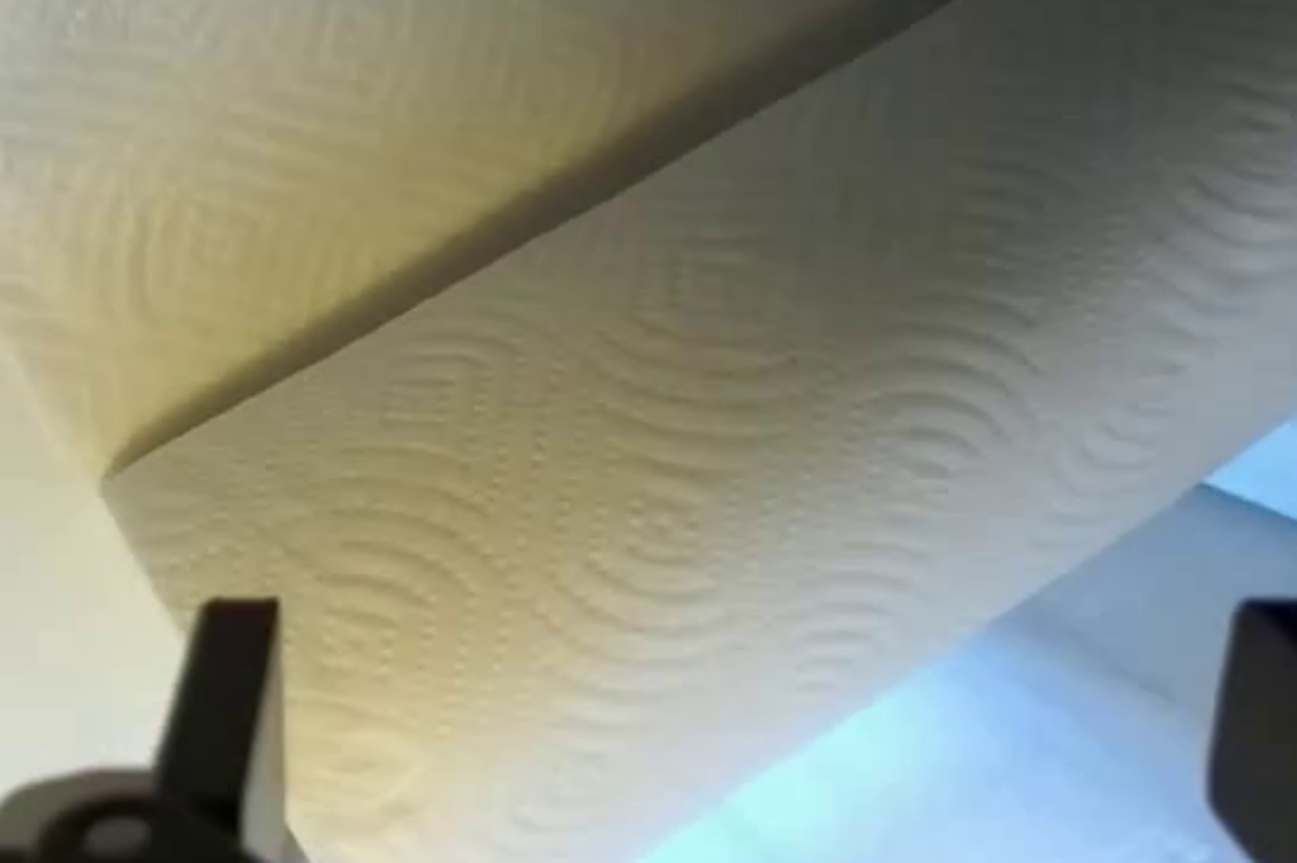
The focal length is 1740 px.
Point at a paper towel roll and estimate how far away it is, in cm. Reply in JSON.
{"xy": [707, 463], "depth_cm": 32.2}
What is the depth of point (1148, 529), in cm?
45.0
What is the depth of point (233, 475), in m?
0.337
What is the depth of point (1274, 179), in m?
0.342
